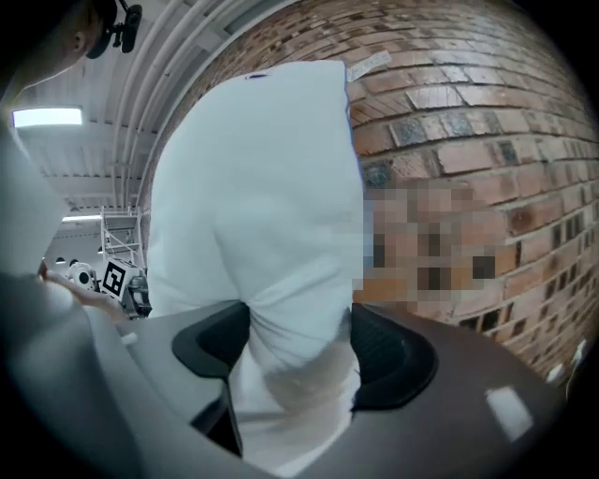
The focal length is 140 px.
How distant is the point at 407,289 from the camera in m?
0.190

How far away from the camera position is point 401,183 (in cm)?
18.4

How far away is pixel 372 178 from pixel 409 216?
8.2 centimetres

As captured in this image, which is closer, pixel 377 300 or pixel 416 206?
pixel 416 206

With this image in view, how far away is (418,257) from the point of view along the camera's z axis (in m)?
0.181

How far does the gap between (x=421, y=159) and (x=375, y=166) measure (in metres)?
0.075

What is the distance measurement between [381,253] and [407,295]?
86 millimetres

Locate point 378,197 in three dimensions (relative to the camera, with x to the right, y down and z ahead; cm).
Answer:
(12.2, -5.8, 20.3)

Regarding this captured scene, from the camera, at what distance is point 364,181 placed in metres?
0.210

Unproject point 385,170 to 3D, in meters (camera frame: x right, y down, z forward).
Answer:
(0.133, -0.101, 0.193)

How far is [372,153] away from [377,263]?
0.179 metres

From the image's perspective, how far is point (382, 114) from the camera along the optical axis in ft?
0.587

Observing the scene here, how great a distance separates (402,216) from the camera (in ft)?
0.618

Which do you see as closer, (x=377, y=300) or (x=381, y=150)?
(x=381, y=150)

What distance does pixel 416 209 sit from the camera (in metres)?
0.178

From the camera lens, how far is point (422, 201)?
0.172 metres

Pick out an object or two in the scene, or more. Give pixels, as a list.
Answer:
- cushion (262, 206)
